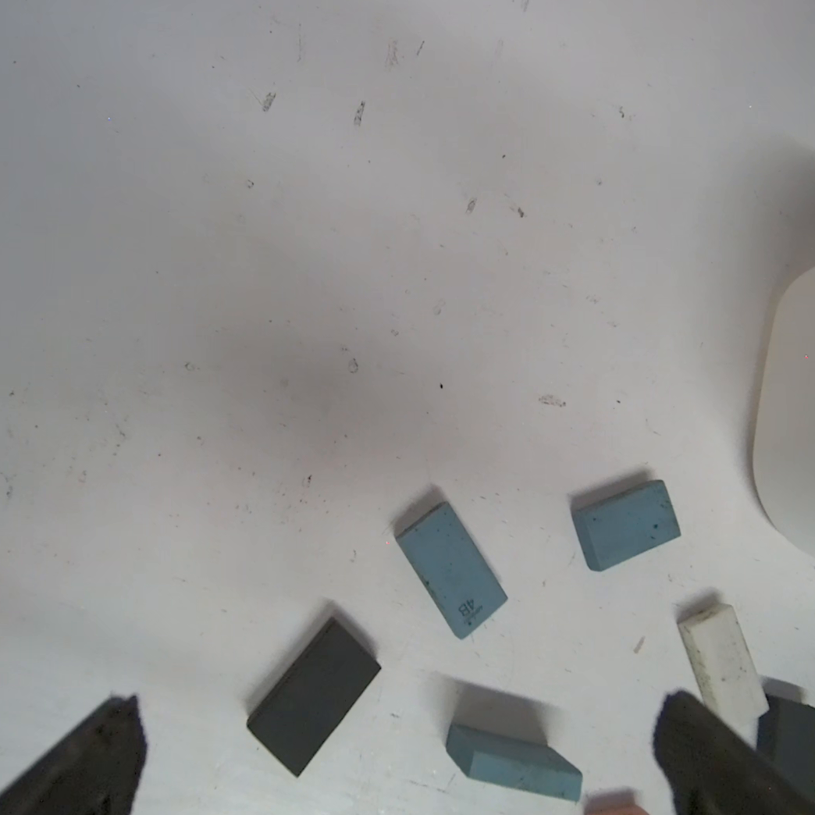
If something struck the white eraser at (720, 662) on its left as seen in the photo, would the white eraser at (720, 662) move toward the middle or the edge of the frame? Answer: the edge
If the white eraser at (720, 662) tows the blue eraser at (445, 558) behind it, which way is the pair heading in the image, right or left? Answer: right
